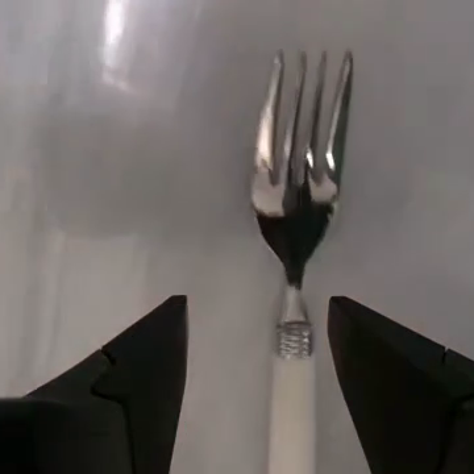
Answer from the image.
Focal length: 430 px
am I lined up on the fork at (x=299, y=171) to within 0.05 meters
yes
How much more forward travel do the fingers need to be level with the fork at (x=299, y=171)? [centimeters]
3.2 centimeters
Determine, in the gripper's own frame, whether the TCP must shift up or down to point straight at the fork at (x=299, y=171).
up
